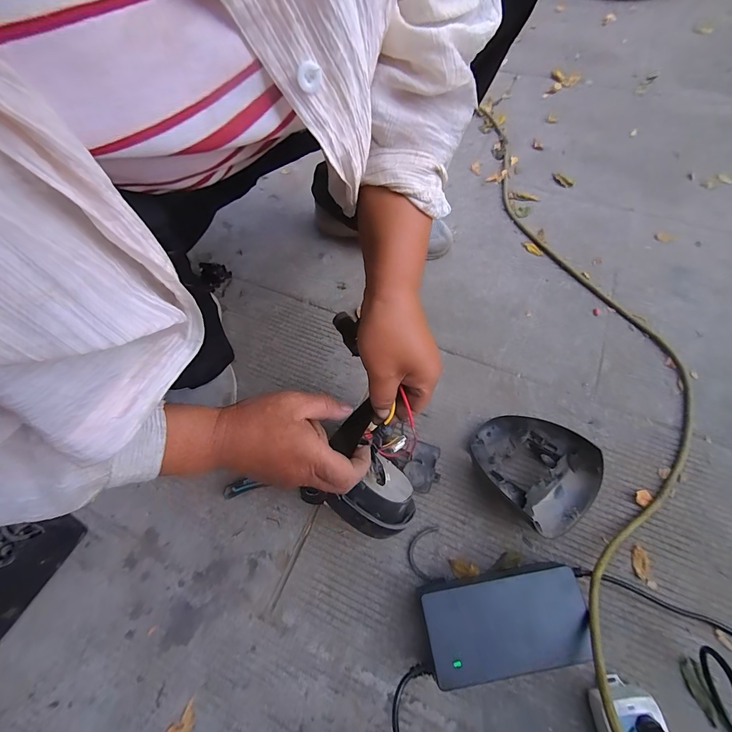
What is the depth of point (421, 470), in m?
0.43
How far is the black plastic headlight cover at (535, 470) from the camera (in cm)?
42.8
